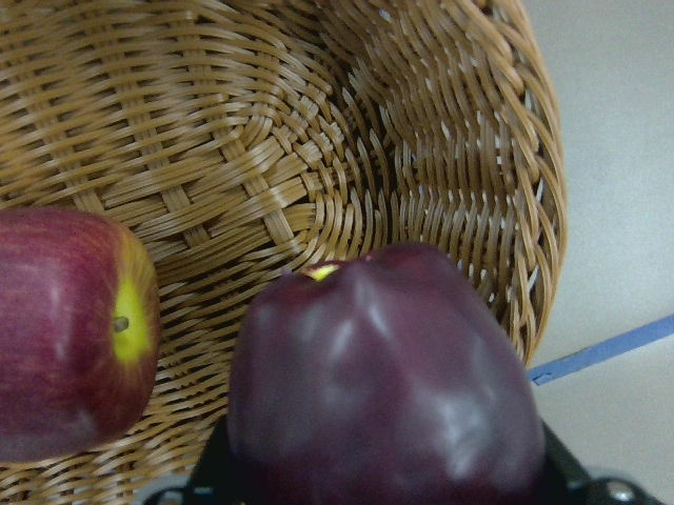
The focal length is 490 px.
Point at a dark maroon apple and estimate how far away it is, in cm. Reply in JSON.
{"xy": [380, 389], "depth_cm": 11.0}
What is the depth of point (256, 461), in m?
0.118
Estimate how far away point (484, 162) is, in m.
0.160
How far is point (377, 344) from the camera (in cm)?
11.5
